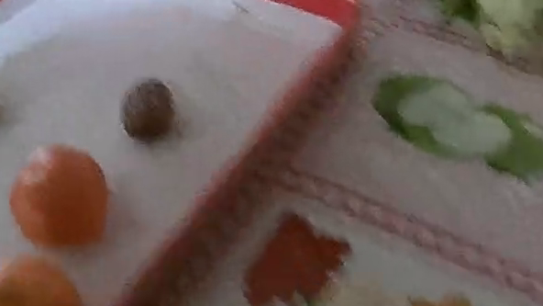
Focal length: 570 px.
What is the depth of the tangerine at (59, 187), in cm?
19.2
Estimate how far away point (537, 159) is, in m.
0.205
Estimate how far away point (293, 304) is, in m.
0.180
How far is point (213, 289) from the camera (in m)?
0.185
